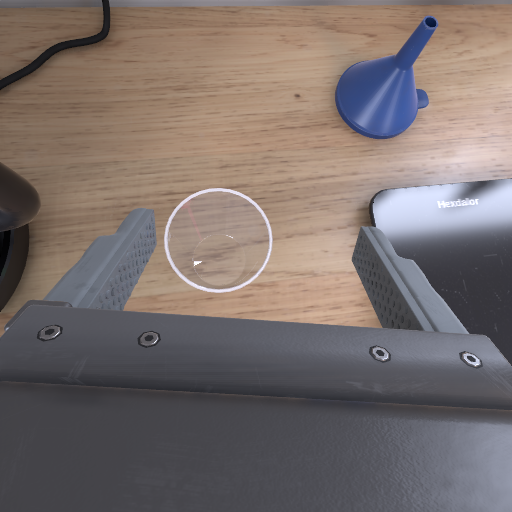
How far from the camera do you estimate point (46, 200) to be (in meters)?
0.277

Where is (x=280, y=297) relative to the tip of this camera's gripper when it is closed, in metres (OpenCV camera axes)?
(0.021, 0.046, 0.118)

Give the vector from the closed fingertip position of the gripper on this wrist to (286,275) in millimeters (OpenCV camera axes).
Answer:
(26, 27, 123)

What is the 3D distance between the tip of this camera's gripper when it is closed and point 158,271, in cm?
14.1

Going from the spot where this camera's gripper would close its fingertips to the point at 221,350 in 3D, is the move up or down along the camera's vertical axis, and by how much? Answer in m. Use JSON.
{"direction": "down", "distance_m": 0.030}

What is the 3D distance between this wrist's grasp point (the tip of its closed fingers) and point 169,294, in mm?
137

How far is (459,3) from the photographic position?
1.219ft

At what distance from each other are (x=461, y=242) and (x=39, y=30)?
17.15 inches

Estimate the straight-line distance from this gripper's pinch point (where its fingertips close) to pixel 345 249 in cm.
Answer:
15.6

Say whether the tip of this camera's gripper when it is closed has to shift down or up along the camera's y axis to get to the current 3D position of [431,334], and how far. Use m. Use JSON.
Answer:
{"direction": "down", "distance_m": 0.029}

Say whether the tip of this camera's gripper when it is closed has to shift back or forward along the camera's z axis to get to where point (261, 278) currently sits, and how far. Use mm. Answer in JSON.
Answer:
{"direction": "forward", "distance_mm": 120}

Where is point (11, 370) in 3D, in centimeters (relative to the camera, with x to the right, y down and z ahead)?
(-4.5, 2.1, 6.1)

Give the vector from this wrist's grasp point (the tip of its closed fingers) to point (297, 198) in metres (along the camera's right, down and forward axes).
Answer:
(0.038, -0.043, 0.138)

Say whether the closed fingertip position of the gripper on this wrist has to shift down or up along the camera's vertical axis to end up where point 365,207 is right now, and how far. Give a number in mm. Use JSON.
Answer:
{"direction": "up", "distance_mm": 35}

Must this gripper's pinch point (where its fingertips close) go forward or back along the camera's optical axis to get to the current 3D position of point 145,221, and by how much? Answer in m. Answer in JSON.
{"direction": "back", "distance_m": 0.019}

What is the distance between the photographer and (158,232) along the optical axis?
281 mm

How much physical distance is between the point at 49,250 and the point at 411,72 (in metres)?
0.343

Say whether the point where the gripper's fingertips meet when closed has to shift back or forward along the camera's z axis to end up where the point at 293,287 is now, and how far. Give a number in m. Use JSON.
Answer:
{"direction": "forward", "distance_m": 0.121}

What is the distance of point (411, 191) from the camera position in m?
0.296
